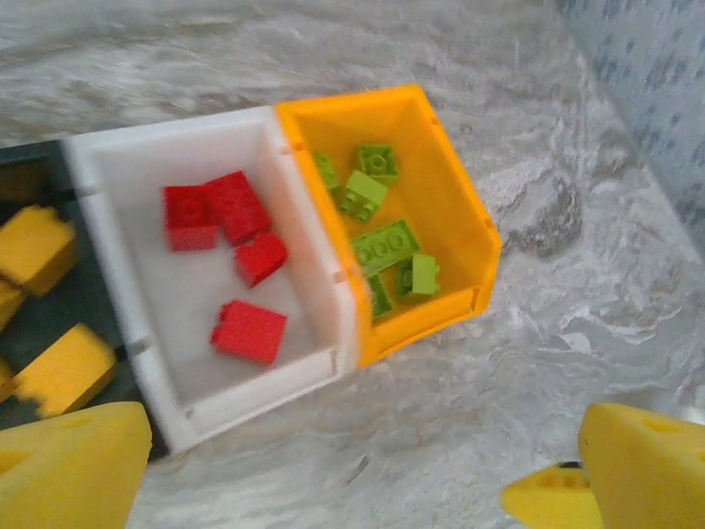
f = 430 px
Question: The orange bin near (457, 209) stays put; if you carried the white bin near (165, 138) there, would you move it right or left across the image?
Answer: right

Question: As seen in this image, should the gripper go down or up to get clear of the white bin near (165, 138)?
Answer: down

